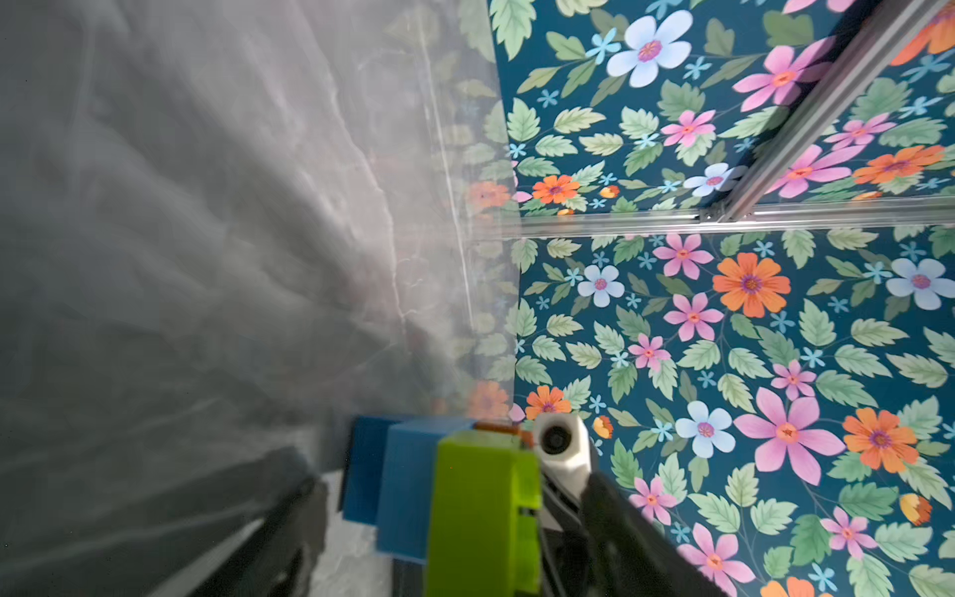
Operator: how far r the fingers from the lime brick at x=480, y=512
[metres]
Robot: Around 0.028 metres
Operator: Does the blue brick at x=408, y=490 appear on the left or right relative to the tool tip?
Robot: Left
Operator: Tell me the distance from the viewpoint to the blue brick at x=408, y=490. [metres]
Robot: Around 0.092 metres
